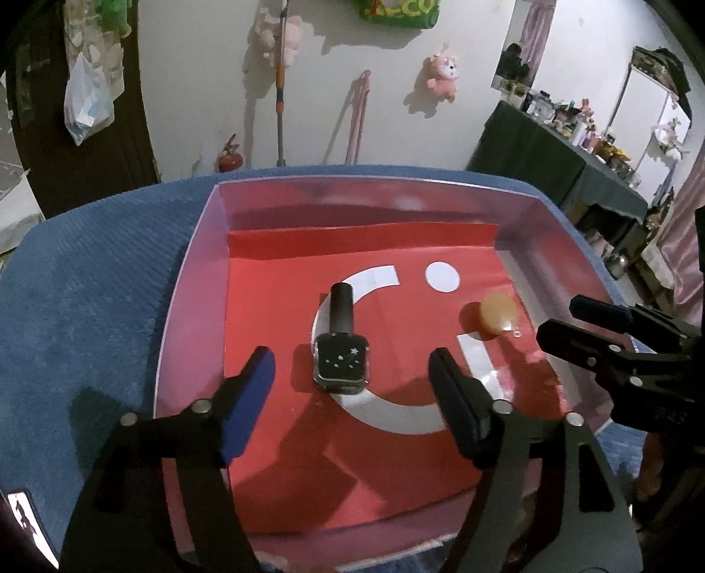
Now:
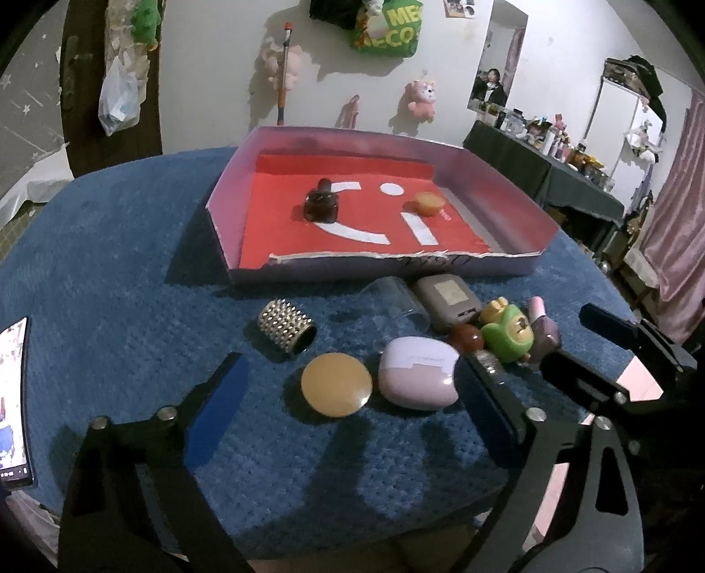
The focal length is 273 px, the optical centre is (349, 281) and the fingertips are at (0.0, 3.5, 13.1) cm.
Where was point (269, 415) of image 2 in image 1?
out of view
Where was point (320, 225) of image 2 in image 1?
[341, 400]
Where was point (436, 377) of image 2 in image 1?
out of view
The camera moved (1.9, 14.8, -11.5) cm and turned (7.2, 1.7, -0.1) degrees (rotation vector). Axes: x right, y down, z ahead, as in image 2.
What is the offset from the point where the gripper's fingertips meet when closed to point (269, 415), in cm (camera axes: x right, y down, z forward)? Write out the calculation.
In image 1: out of view, so can't triangulate
Depth by eye ≈ 13.3 cm
Right of the camera ≈ -4.4 cm
Down from the camera ≈ 7.4 cm
From the fingertips = (right, down, depth) - fingertips = (-4.4, 7.4, 13.3) - (0.0, 3.5, 13.1) = (-4.4, 3.9, 0.2) cm
Would the fingertips close on that exact spot? no
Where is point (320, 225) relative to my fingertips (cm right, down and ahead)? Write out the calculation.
In image 1: (341, 400)
Lens distortion: small
Corrected for the turn = (341, 400) rotated by (-7.2, -1.7, 0.1) degrees = (332, 444)
Parallax in y = 444 - 225 = 219 px
Pixels from centre = 444 - 281 = 163 px
Depth = (focal length * move down - pixels from centre * move ahead) / parallax = (273 * 14.8 - 163 * (-11.5)) / 219 = (4040.4 - (-1874.5)) / 219 = 5914.9 / 219 = 27.0 cm
Right of the camera ≈ -2.9 cm
Down from the camera ≈ -5.7 cm
From the fingertips = (right, down, depth) - fingertips = (-2.9, -5.7, 27.0) - (0.0, 3.5, 13.1) = (-2.9, -9.2, 13.9) cm
Would the fingertips close on that exact spot? no
